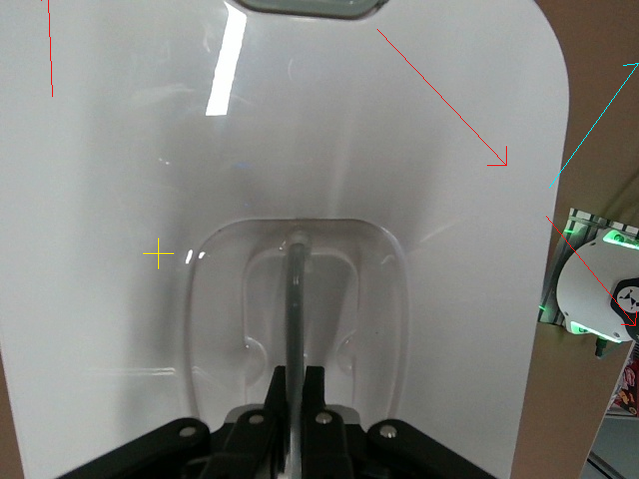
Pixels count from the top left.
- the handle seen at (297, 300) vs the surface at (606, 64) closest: The handle seen at (297, 300).
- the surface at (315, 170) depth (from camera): 17.0 centimeters.
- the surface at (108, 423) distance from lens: 17.4 centimeters.
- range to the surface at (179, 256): 17.2 centimeters.
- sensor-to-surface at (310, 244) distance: 17.4 centimeters.
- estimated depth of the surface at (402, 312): 18.5 centimeters.
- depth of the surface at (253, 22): 14.7 centimeters.
